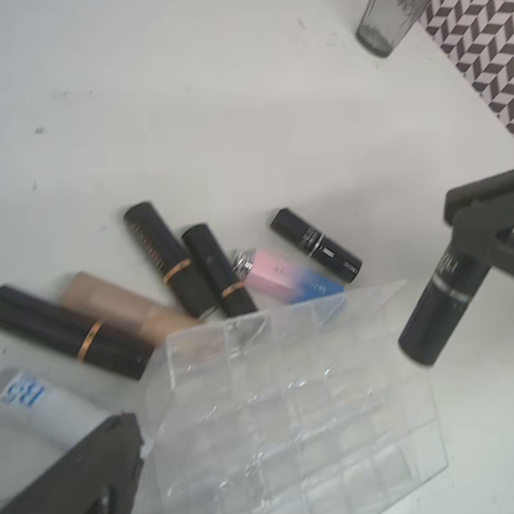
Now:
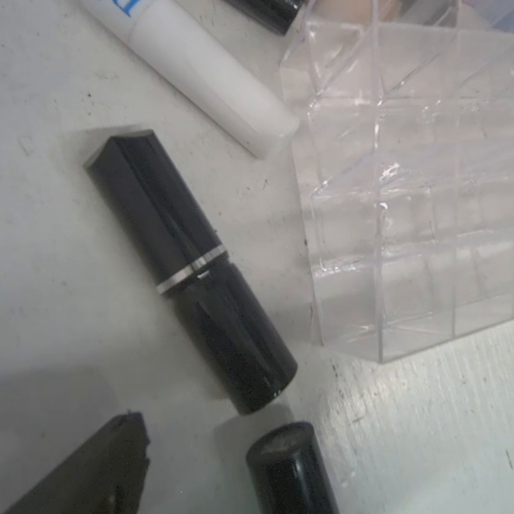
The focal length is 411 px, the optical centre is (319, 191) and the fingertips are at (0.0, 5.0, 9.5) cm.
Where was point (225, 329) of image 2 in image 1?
out of view
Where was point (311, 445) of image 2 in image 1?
out of view
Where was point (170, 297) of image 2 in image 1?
out of view
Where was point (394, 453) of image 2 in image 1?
out of view
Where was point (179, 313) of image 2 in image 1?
out of view
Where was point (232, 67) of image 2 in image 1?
[101, 417]
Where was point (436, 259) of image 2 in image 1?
out of view
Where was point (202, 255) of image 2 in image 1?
out of view
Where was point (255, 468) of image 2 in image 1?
out of view
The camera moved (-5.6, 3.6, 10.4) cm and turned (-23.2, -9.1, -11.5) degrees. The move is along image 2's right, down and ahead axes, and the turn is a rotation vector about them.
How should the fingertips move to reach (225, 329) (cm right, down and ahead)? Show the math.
Same point in image 1: out of view, so can't triangulate
Depth by eye ≈ 11.7 cm
Right of the camera ≈ -2.7 cm
Down from the camera ≈ 3.7 cm
From the fingertips = (right, down, depth) - fingertips = (-2.7, 3.7, 11.7) - (0.0, 5.0, 9.5) = (-2.7, -1.3, 2.2) cm
Between the fingers? no
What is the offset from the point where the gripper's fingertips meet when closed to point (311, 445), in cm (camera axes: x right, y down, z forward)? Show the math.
Same point in image 1: out of view, so can't triangulate
Depth by eye ≈ 12.0 cm
Right of the camera ≈ -0.3 cm
Down from the camera ≈ 6.9 cm
From the fingertips = (right, down, depth) - fingertips = (-0.3, 6.9, 12.0) - (0.0, 5.0, 9.5) = (-0.3, 1.9, 2.5) cm
Between the fingers? no
